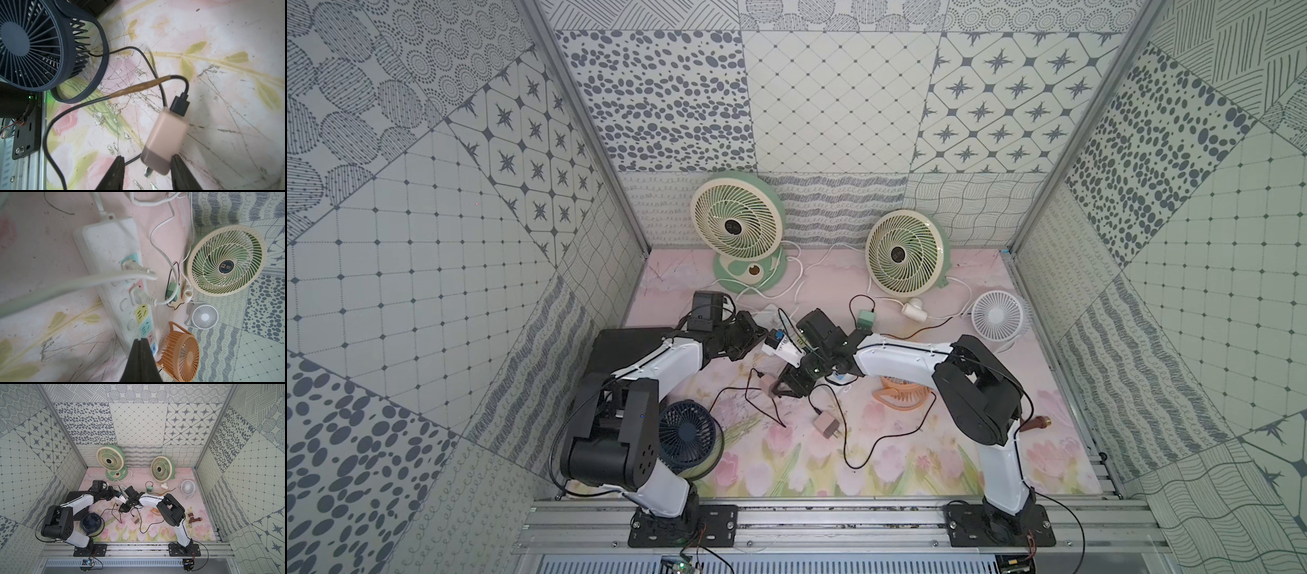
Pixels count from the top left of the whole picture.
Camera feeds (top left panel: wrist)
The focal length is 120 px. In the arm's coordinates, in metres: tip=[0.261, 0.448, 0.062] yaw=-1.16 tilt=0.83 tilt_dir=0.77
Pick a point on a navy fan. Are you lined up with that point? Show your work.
Navy fan: pixel (17, 34)
Going straight down, the gripper lands at: (147, 162)
Error right in the picture ≈ -0.156 m
Error up in the picture ≈ 0.127 m
Picture right, in the arm's axes = (cos(yaw), sin(yaw)) = (cos(-1.16), sin(-1.16)) = (0.399, -0.917)
Picture up, in the arm's axes = (-sin(yaw), cos(yaw)) = (0.917, 0.399)
Move = error right · picture right + error up · picture up = -0.156 · (0.399, -0.917) + 0.127 · (0.917, 0.399) = (0.054, 0.194) m
New position = tip + move = (0.261, 0.448) + (0.054, 0.194) = (0.315, 0.642) m
Distance to move = √(0.054² + 0.194²) = 0.201 m
Lined up (within 0.02 m)? 0.201 ≥ 0.02, so no
